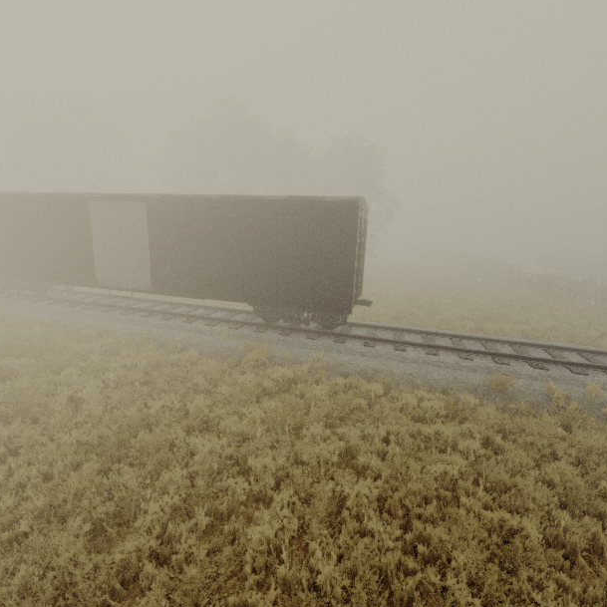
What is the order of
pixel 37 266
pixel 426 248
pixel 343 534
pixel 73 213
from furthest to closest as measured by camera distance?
pixel 426 248, pixel 37 266, pixel 73 213, pixel 343 534

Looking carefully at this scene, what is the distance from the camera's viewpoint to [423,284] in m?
26.1

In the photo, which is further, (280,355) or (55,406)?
(280,355)

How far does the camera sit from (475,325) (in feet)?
50.2

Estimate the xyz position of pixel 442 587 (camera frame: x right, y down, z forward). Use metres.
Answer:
(1.67, 3.41, 3.88)

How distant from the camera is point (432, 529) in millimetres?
4596

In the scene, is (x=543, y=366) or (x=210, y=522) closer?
(x=210, y=522)

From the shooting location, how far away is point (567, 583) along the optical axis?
425cm

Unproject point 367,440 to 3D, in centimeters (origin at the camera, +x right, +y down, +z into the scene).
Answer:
(139, 296, 697)

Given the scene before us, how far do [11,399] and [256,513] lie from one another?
22.3 feet

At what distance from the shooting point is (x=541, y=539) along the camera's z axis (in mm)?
4822

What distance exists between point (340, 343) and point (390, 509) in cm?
620

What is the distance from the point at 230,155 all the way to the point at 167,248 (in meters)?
25.2

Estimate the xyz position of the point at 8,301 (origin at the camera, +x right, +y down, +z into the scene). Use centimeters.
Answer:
(-1393, -12, 1529)

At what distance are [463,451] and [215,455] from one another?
4909 millimetres

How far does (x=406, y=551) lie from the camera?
4734 millimetres

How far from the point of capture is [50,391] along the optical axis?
27.1 ft

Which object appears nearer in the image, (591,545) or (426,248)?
(591,545)

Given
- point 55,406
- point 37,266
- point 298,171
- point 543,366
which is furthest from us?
point 298,171

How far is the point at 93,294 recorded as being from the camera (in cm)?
1664
